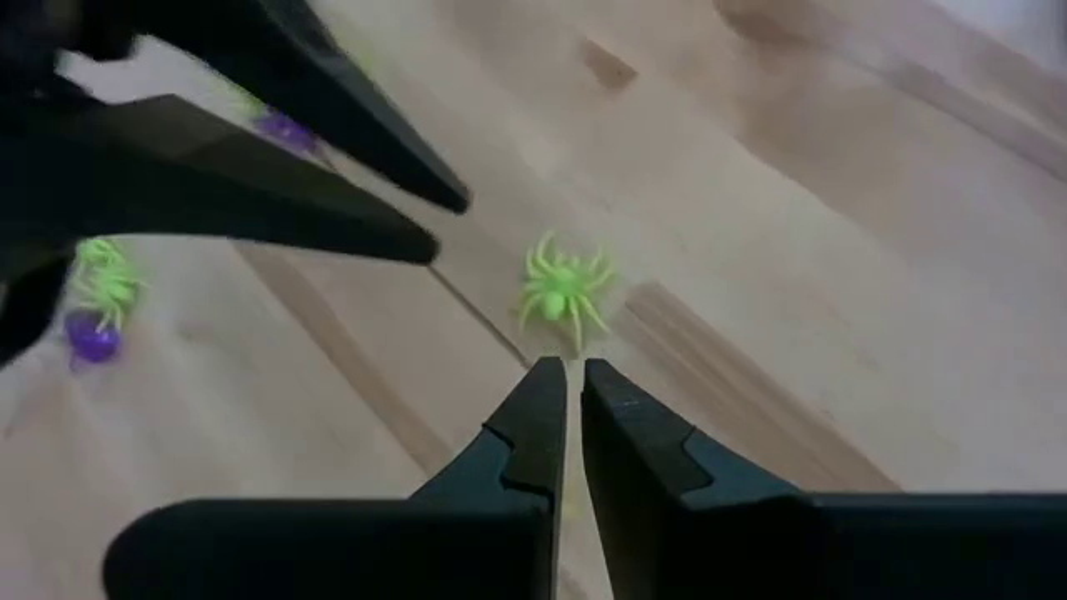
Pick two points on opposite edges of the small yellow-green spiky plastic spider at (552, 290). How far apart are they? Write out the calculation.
True span ≈ 2.1 cm
Edge pixels: (524, 287), (595, 296)
Apparent span = sqrt((595 - 524)^2 + (296 - 287)^2) = 72 px
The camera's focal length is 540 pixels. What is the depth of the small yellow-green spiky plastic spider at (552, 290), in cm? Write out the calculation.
Distance from the camera = focal length * true span / apparent span = 540 * 2.1 / 72 = 15.8 cm
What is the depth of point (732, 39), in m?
0.155
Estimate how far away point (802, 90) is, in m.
0.147
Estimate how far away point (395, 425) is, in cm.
16.4
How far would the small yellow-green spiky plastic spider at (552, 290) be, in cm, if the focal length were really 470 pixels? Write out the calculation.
Distance from the camera = focal length * true span / apparent span = 470 * 2.1 / 72 = 13.7 cm
